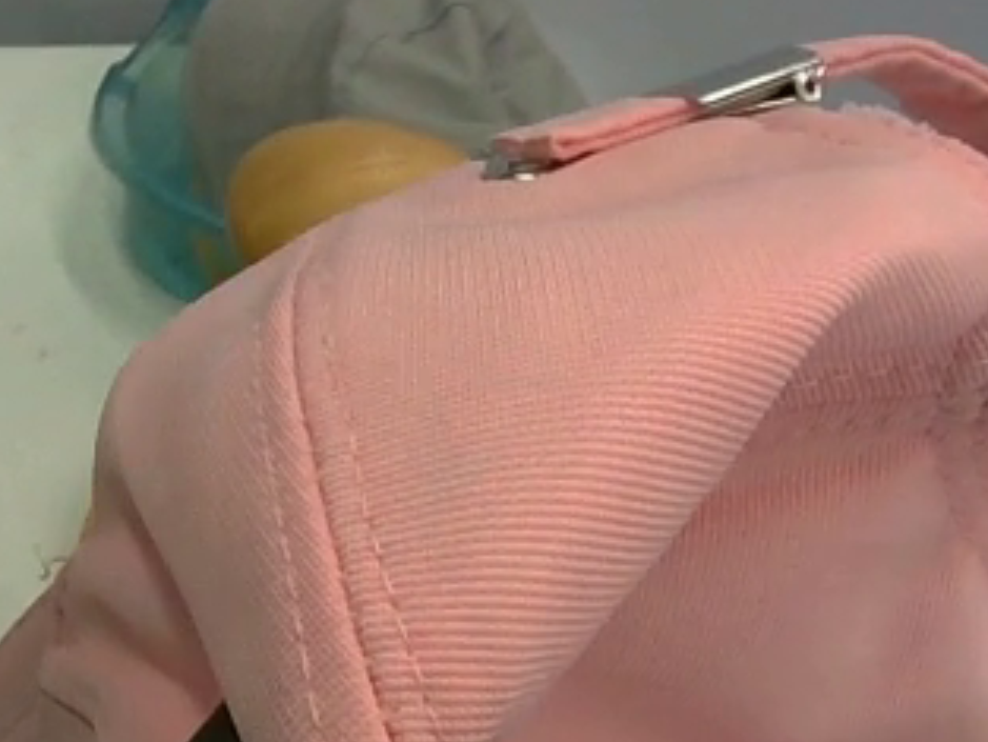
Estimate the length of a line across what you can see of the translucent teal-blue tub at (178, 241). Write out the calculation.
Real span: about 15.3 cm
Edges: (159, 19), (168, 293)
Span in the image = sqrt((168 - 159)^2 + (293 - 19)^2) = 274 px
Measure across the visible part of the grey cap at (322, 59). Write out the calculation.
Real span: about 18.4 cm
Edges: (183, 87), (527, 20)
Span in the image = sqrt((527 - 183)^2 + (87 - 20)^2) = 350 px
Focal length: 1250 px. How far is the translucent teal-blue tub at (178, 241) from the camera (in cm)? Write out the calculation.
Distance = focal length * real span / span in the image = 1250 * 15.3 / 274 = 69.8 cm
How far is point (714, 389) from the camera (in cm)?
11.7
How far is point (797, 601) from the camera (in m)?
0.161
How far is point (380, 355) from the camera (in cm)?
12.3
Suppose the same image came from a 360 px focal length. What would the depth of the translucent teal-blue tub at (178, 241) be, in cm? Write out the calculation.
Distance = focal length * real span / span in the image = 360 * 15.3 / 274 = 20.1 cm
